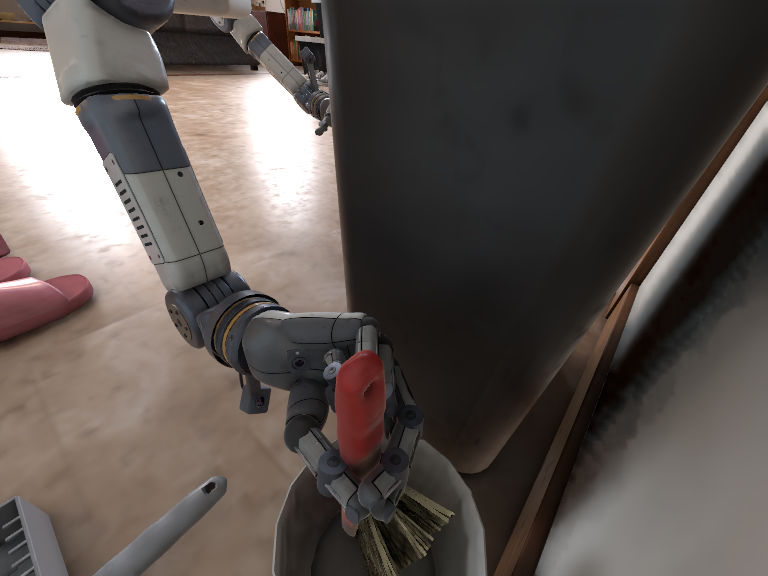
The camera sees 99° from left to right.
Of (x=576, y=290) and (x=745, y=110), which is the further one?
(x=576, y=290)

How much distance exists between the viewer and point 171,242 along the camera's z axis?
25.8 centimetres

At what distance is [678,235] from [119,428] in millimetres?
773

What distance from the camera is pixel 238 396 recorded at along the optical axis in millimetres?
429

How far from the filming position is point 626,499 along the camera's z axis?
0.164m

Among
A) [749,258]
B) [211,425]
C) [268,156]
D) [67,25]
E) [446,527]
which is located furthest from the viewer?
[268,156]

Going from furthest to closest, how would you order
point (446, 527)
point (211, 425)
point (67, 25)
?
1. point (211, 425)
2. point (446, 527)
3. point (67, 25)

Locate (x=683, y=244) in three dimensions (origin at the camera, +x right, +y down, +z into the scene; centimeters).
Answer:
(35.9, -5.2, 39.0)

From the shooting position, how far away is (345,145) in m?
0.244

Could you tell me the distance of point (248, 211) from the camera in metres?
0.862

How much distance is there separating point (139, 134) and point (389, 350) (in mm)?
242

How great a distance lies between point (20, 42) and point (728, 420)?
7.526 meters

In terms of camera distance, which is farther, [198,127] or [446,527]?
[198,127]

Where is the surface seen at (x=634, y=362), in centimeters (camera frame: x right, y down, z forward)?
(23.2, 6.9, 30.2)

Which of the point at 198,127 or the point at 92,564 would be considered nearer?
the point at 92,564

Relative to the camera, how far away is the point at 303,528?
273 millimetres

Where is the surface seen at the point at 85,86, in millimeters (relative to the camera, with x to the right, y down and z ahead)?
(-205, -138, 223)

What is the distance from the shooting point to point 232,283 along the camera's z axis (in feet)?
0.971

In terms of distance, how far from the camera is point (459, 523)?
0.868ft

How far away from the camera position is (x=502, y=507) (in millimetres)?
347

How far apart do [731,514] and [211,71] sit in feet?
14.332

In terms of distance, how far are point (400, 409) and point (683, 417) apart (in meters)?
0.140

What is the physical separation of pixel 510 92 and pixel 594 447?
11.05 inches
